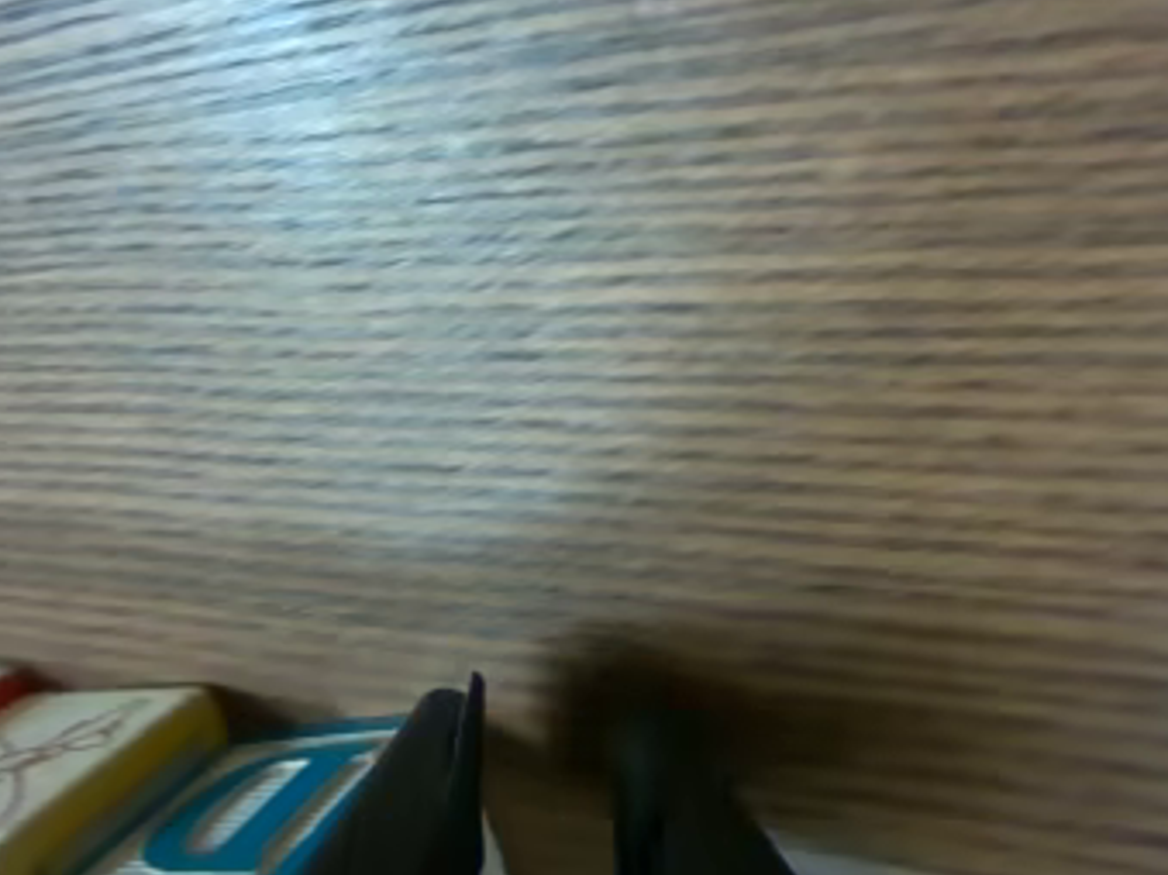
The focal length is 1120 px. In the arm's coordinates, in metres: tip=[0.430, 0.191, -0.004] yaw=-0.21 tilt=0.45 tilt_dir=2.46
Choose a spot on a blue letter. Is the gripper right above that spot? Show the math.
Blue letter: at (242, 828)
Where the gripper would land: (577, 701)
Gap right in the image ≈ -0.026 m
Gap up in the image ≈ -0.011 m
Image right, in the arm's axes = (cos(yaw), sin(yaw)) = (cos(-0.21), sin(-0.21)) = (0.978, -0.208)
Image up, in the arm's axes = (-sin(yaw), cos(yaw)) = (0.208, 0.978)
Move = gap right × image right + gap up × image up = -0.026 × (0.978, -0.208) + (-0.011) × (0.208, 0.978) = (-0.028, -0.005) m
Goal = tip + move = (0.430, 0.191) + (-0.028, -0.005) = (0.402, 0.186) m
Distance to move = √((-0.028)² + (-0.005)²) = 0.028 m
Lined up (within 0.02 m)? 0.028 ≥ 0.02, so no
